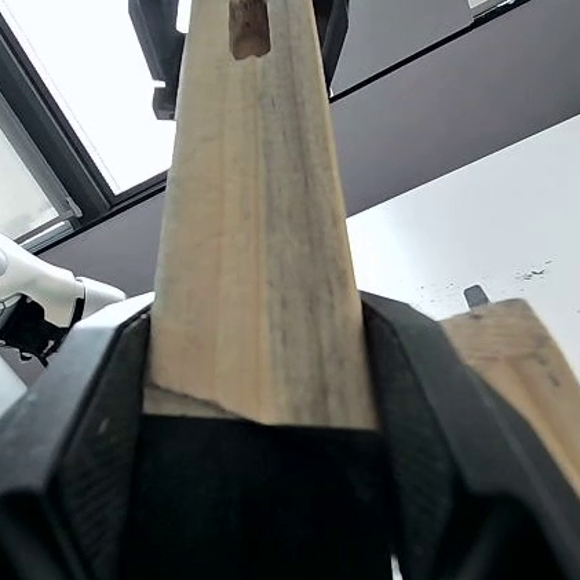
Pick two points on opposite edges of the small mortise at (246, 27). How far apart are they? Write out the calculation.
Physical size: about 1.2 cm
Opposite edges: (229, 27), (269, 27)
Size in the image = 269 - 229 = 40 px
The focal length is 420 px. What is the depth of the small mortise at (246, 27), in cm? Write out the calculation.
Distance from the camera = focal length * physical size / size in the image = 420 * 1.2 / 40 = 12.6 cm
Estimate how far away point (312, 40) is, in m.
0.117
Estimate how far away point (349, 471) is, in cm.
7.6
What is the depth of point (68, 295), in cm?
34.1
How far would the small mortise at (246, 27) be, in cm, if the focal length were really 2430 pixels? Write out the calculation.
Distance from the camera = focal length * physical size / size in the image = 2430 * 1.2 / 40 = 72.9 cm
